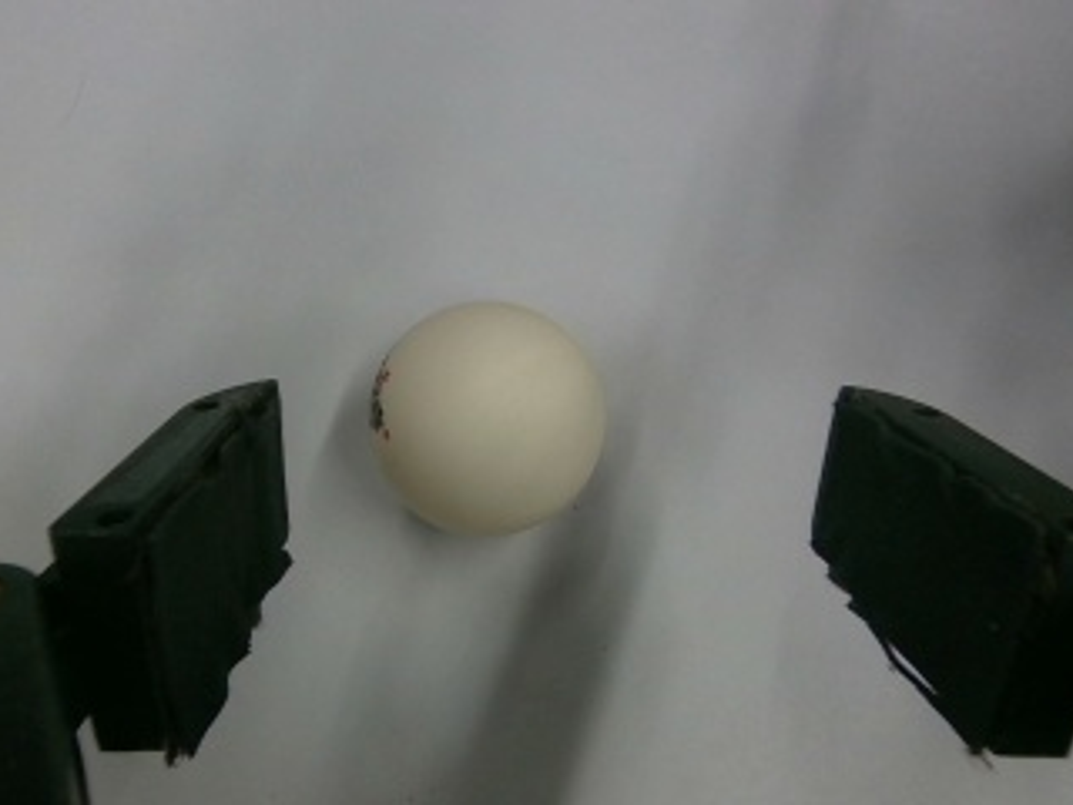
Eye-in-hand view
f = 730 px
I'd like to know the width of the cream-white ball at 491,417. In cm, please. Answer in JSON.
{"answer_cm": 3.7}
